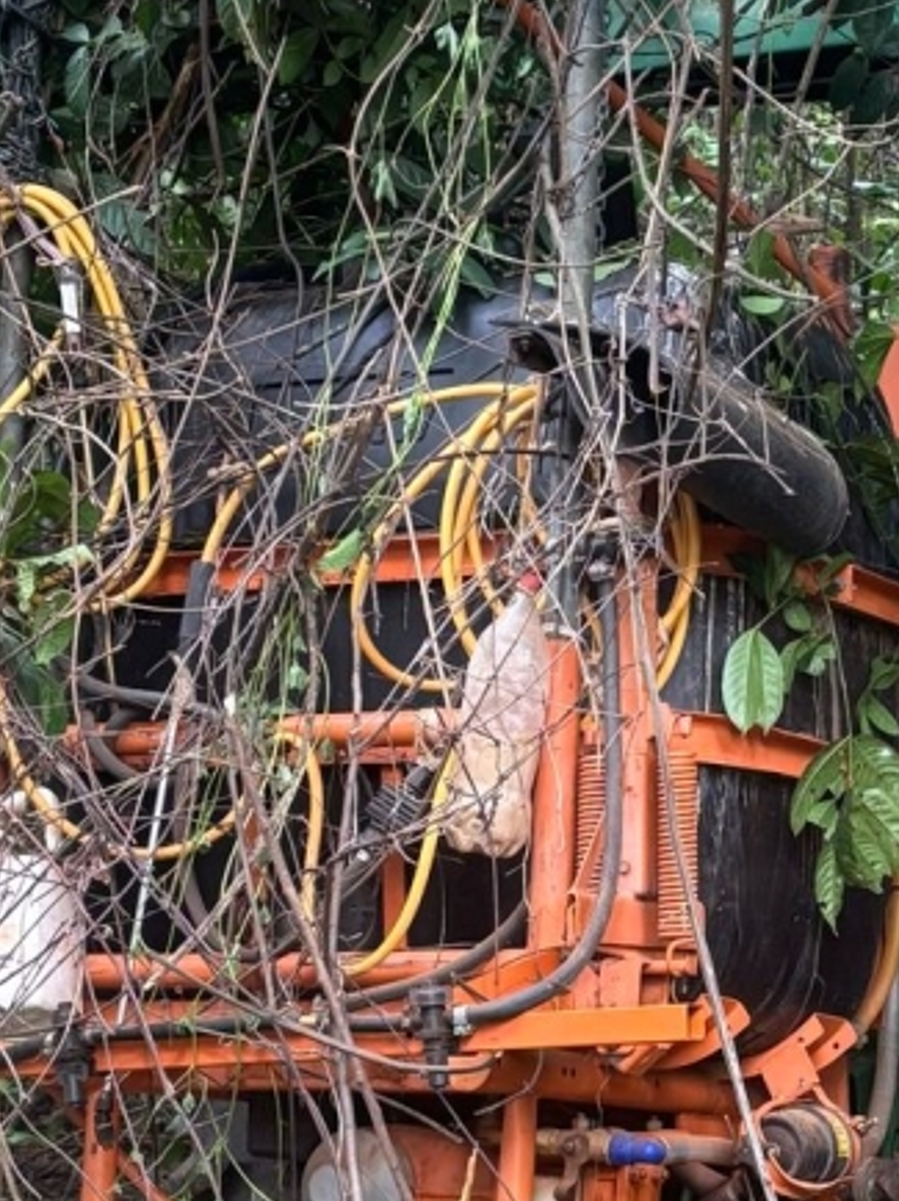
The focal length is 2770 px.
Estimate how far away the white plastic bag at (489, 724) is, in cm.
270.5
